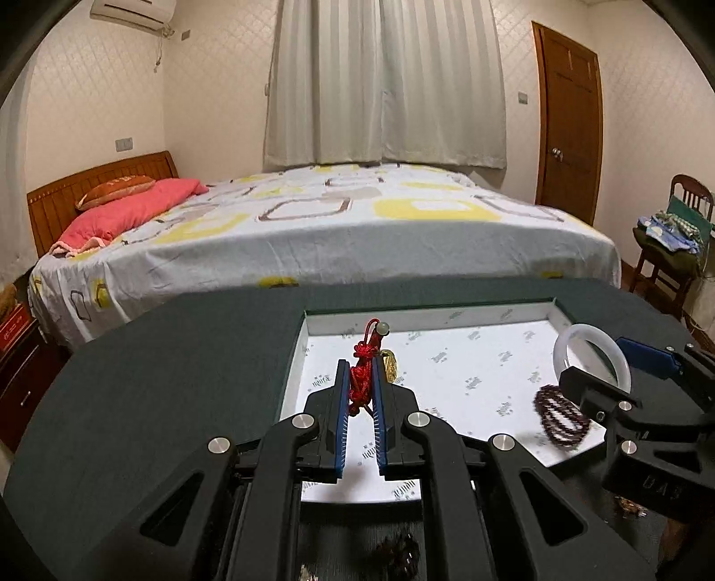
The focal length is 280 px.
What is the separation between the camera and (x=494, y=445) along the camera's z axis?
0.202 feet

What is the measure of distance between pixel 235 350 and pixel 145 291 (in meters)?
0.401

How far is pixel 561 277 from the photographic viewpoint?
49.6 cm

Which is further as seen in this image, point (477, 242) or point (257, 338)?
point (477, 242)

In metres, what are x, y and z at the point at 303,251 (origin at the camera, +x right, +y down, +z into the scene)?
(-0.105, -0.087, 0.488)

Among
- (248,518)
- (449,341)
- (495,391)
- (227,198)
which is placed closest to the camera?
(248,518)

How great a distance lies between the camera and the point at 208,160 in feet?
5.321

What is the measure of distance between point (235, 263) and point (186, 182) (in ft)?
3.815

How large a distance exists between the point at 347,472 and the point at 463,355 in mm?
174

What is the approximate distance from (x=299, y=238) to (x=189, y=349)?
274mm

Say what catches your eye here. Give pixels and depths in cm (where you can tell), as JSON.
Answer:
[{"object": "gold pendant", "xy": [390, 366]}, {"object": "dark red bead bracelet", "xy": [561, 413]}, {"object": "bed", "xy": [313, 223], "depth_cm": 50.6}, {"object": "shallow box", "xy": [447, 313], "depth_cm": 31.3}, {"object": "red knotted cord", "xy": [360, 380]}]

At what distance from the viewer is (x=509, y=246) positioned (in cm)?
47.5

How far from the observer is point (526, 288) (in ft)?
1.434

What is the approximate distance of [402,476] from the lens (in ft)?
0.208

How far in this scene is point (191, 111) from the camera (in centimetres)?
139.6

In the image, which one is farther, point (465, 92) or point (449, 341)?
point (465, 92)

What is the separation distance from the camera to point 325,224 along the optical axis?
0.492 metres

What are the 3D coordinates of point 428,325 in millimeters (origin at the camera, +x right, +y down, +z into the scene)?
(79, 31, 319)
